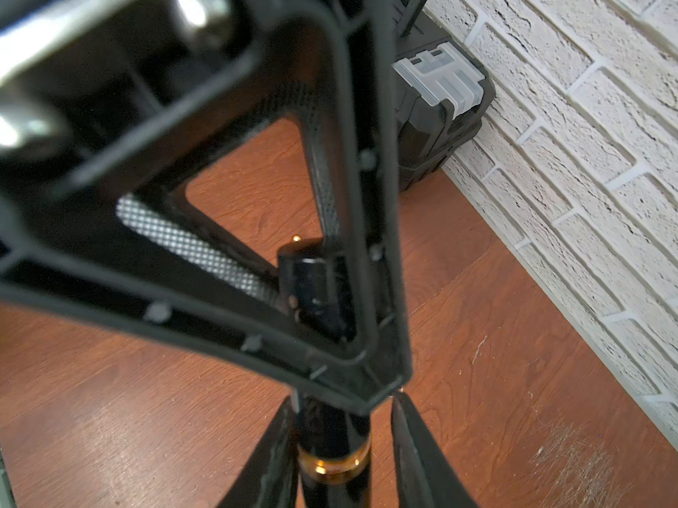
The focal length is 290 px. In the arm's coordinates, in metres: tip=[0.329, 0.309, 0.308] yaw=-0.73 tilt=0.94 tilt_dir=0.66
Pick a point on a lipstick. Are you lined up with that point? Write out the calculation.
Lipstick: pixel (333, 462)
Where the gripper would land if it went straight down: (354, 413)
Offset right in the image ≈ -0.010 m
Offset up in the image ≈ -0.009 m
Image right, in the arm's axes = (cos(yaw), sin(yaw)) = (cos(-0.73), sin(-0.73)) = (0.745, -0.667)
Image up, in the arm's axes = (-sin(yaw), cos(yaw)) = (0.667, 0.745)
Move = offset right * image right + offset up * image up = -0.010 * (0.745, -0.667) + (-0.009) * (0.667, 0.745) = (-0.013, 0.000) m
New position = tip + move = (0.329, 0.309) + (-0.013, 0.000) = (0.316, 0.309) m
Length of the move = sqrt((-0.013)^2 + 0.000^2) = 0.013 m
Lined up (within 0.02 m)? 0.013 < 0.02, so yes
